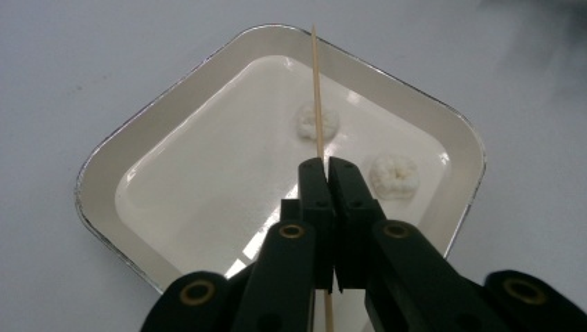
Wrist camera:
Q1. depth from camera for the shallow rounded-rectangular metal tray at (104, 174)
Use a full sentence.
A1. From the viewpoint of this photo, the shallow rounded-rectangular metal tray at (104, 174) is 136 millimetres away.

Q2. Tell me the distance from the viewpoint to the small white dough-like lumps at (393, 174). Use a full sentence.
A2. The camera sees the small white dough-like lumps at (393, 174) at a depth of 146 millimetres.

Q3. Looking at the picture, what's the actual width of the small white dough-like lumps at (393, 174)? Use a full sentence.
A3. To grasp the small white dough-like lumps at (393, 174), the gripper must open about 23 millimetres.

